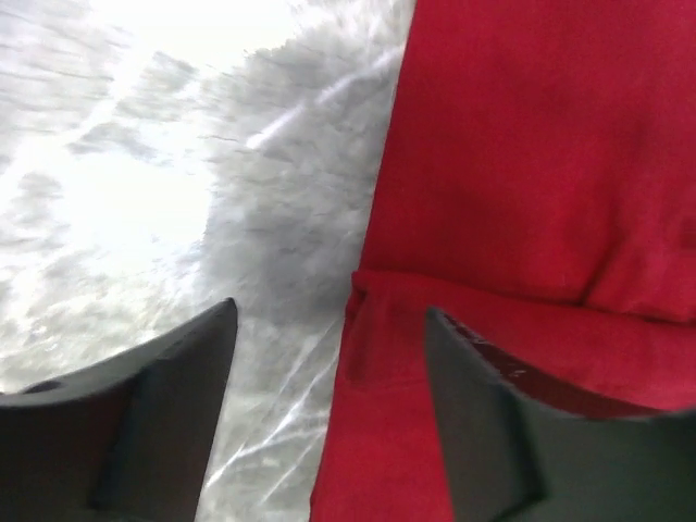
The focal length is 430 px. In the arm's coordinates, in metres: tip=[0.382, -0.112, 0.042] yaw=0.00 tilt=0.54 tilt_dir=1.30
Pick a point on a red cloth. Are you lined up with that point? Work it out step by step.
Red cloth: pixel (535, 207)
Where the gripper would land: (321, 280)
Gap right in the image ≈ 0.086 m
Gap up in the image ≈ 0.031 m
Image right, in the arm's axes = (cos(yaw), sin(yaw)) = (cos(0.00), sin(0.00)) = (1.000, 0.000)
Image up, in the arm's axes = (-sin(yaw), cos(yaw)) = (0.000, 1.000)
Move = gap right · image right + gap up · image up = 0.086 · (1.000, 0.000) + 0.031 · (0.000, 1.000) = (0.086, 0.031) m
New position = tip + move = (0.382, -0.112) + (0.086, 0.031) = (0.468, -0.081) m
Length of the move = √(0.086² + 0.031²) = 0.091 m
Lined up (within 0.02 m)? 0.091 ≥ 0.02, so no
